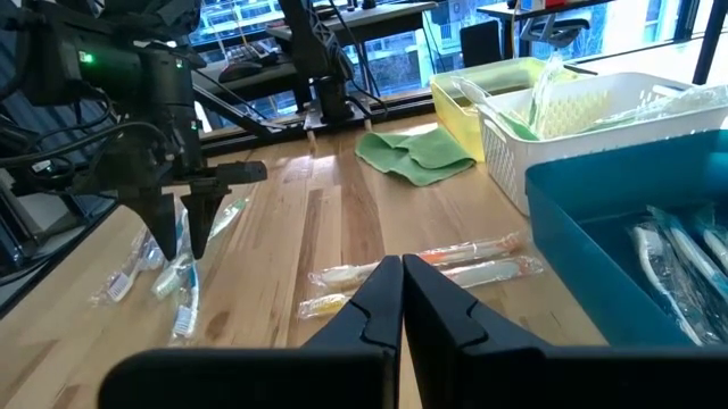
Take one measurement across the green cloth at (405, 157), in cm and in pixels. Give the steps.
True size ≈ 14.5 cm
Edges: (366, 161), (467, 153)
Size in the image = √((467 − 366)² + (161 − 153)²) = 101 px
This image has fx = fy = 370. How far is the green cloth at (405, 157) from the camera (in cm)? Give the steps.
Depth = focal length × true size ÷ size in the image = 370 × 14.5 ÷ 101 = 53.1 cm
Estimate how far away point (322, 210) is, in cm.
44.9
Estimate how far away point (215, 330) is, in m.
0.310
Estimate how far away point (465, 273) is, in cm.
30.9
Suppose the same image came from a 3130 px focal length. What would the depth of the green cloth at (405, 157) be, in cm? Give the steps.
Depth = focal length × true size ÷ size in the image = 3130 × 14.5 ÷ 101 = 449.4 cm
